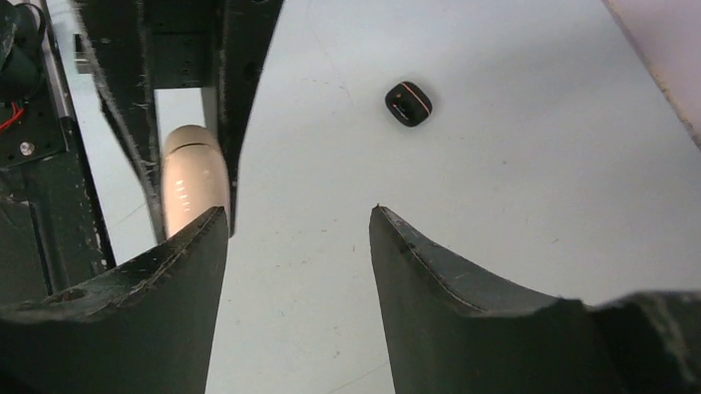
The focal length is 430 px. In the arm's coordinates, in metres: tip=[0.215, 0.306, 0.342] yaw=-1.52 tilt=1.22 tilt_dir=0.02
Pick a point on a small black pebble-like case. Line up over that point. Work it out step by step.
Small black pebble-like case: pixel (409, 104)
Going straight down, the gripper lands at: (277, 280)
Gap right in the image: about 0.151 m
Gap up in the image: about 0.200 m
Image right, in the arm's axes = (cos(yaw), sin(yaw)) = (cos(-1.52), sin(-1.52)) = (0.051, -0.999)
Image up, in the arm's axes = (-sin(yaw), cos(yaw)) = (0.999, 0.051)
Move = gap right * image right + gap up * image up = 0.151 * (0.051, -0.999) + 0.200 * (0.999, 0.051) = (0.208, -0.141) m
Target = tip + move = (0.215, 0.306) + (0.208, -0.141) = (0.423, 0.165) m
Length of the move = sqrt(0.208^2 + (-0.141)^2) = 0.251 m
Lined up to begin with (within 0.02 m)? 0.251 >= 0.02, so no
